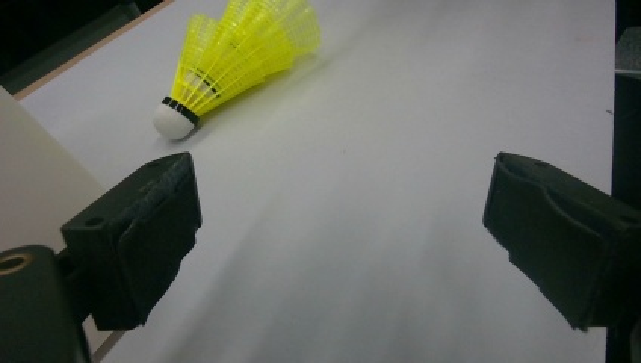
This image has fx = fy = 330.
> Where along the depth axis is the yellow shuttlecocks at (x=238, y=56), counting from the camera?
23.6 centimeters or so.
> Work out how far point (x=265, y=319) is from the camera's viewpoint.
The camera is 13.8 centimeters from point (x=265, y=319).
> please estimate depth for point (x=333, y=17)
It's about 32.5 centimeters away.
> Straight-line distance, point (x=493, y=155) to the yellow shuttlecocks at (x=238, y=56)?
It's about 18.0 centimeters.
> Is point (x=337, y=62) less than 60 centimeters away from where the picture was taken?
Yes.
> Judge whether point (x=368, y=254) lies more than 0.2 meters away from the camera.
No.
